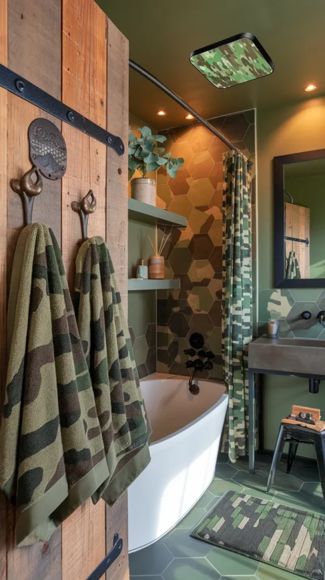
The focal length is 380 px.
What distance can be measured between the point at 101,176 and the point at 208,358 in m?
2.40

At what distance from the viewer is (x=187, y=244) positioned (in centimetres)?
337

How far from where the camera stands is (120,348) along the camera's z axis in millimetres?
1002

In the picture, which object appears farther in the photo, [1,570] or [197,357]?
[197,357]

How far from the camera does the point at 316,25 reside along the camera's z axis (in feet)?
6.88

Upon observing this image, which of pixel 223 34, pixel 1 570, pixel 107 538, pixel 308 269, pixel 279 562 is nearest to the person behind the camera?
pixel 1 570

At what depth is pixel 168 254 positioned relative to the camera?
346 cm

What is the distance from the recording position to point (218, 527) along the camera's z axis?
82.6 inches

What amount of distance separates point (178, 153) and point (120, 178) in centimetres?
246

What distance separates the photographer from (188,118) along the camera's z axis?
3.22 m

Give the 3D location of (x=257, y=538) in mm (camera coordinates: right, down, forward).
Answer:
(506, 1319, 2006)

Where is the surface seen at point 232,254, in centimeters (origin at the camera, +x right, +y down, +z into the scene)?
(51, -26, 279)

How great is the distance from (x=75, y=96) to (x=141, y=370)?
2589 mm

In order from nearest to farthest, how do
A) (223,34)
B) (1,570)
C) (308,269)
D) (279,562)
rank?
(1,570), (279,562), (223,34), (308,269)

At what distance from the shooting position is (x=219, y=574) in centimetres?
177

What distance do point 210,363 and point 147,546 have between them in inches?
58.3

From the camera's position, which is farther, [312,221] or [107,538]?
[312,221]

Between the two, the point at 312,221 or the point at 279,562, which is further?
the point at 312,221

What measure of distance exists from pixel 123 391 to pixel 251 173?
254 centimetres

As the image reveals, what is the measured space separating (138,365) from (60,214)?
243 centimetres

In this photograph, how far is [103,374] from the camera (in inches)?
36.0

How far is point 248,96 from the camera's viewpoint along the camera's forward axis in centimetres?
288

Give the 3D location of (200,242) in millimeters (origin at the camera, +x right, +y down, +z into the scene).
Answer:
(330, -414, 3314)
